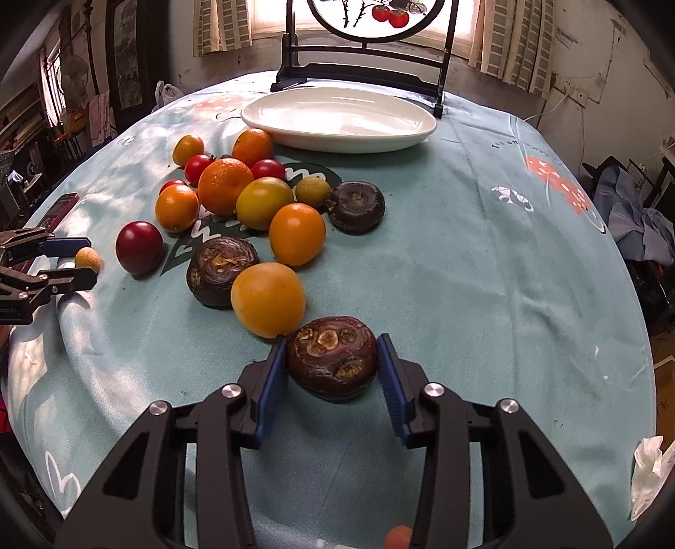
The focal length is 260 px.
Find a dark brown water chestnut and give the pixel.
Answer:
(332, 358)

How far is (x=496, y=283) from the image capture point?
0.159 meters

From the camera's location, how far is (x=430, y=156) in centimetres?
27.5

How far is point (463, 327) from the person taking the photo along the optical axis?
0.139 metres

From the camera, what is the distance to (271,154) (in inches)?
9.16

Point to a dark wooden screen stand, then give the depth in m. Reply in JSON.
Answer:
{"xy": [363, 72], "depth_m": 0.430}

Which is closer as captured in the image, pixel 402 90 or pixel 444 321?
pixel 444 321

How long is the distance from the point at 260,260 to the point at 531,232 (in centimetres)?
22.9

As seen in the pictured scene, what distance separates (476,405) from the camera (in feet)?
0.232

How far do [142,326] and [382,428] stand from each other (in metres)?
0.153

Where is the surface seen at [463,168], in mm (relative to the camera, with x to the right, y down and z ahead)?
(148, -123, 252)

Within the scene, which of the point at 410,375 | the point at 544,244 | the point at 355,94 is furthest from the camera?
the point at 355,94

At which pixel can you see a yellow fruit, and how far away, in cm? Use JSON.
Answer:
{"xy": [268, 299], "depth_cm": 11.5}

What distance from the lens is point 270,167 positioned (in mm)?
202

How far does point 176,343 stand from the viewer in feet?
0.417

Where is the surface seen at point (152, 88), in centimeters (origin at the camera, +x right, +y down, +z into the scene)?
(-103.9, -106.8, 90.8)

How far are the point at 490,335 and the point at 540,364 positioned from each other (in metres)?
0.044

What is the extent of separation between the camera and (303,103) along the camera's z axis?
1.165ft

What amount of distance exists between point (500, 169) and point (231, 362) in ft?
1.113

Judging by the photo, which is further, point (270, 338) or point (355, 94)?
point (355, 94)

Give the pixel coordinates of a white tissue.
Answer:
(648, 477)
